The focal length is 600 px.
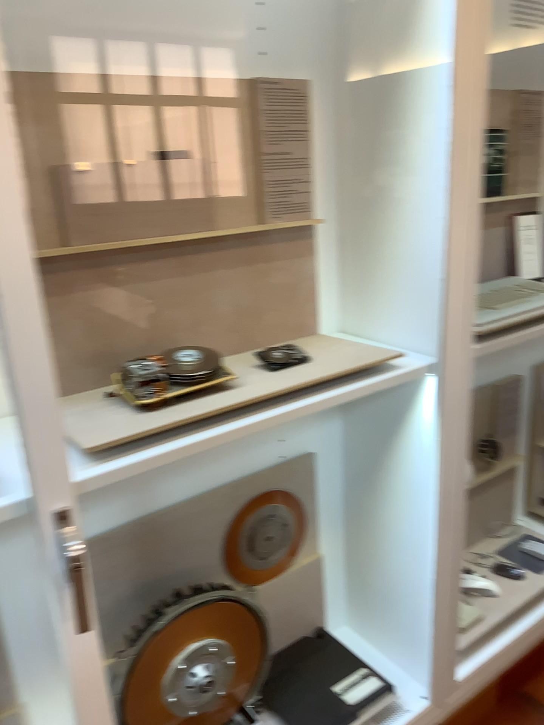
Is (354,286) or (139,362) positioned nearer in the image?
(139,362)

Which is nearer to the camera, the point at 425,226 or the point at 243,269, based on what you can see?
the point at 425,226

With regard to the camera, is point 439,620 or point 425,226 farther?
point 439,620

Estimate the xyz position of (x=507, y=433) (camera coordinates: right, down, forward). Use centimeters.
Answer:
(82, 27, 209)

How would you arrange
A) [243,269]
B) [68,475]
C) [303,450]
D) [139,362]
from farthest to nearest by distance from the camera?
[303,450], [243,269], [139,362], [68,475]

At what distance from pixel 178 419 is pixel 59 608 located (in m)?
0.35

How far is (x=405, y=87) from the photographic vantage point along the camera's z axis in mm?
1330

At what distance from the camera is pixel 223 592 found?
4.73 feet

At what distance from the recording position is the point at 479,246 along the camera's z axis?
6.12 feet

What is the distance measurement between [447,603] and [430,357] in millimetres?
679

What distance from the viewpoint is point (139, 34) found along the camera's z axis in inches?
46.0

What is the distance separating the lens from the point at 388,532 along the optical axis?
165cm

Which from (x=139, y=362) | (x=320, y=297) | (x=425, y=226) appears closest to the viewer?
(x=139, y=362)

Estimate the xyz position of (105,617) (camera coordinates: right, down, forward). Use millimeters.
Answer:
(-383, 608, 1396)

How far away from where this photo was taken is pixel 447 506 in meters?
1.44

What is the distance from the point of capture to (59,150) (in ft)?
3.70

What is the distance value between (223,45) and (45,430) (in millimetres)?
890

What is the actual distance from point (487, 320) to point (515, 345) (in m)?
0.15

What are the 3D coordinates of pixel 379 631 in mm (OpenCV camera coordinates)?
(317, 806, 1757)

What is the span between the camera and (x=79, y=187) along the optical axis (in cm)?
115

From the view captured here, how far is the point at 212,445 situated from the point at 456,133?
2.55 ft

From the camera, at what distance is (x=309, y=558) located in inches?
69.3

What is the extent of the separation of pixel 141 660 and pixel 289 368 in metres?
0.69
